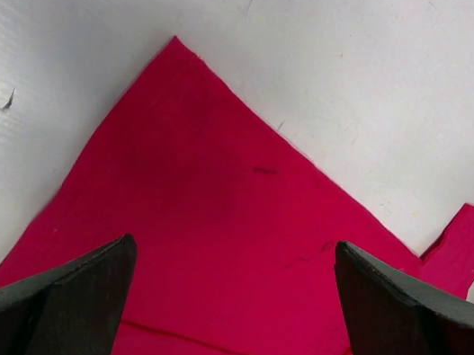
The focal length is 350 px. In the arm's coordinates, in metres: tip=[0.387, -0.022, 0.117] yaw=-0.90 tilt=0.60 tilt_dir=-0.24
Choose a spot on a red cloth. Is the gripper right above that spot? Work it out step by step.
Red cloth: at (232, 332)
Spot straight below the gripper: (164, 160)
Offset right in the image: about 0.048 m
Offset up in the image: about -0.199 m
Image right, in the arm's axes = (cos(yaw), sin(yaw)) = (cos(-0.90), sin(-0.90)) = (0.622, -0.783)
Image up, in the arm's axes = (-sin(yaw), cos(yaw)) = (0.783, 0.622)
Move = offset right * image right + offset up * image up = 0.048 * (0.622, -0.783) + (-0.199) * (0.783, 0.622) = (-0.126, -0.161) m
Goal = tip + move = (0.387, -0.022) + (-0.126, -0.161) = (0.261, -0.183) m
Length of the move = sqrt((-0.126)^2 + (-0.161)^2) = 0.204 m
Lined up (within 0.02 m)? 0.204 >= 0.02, so no
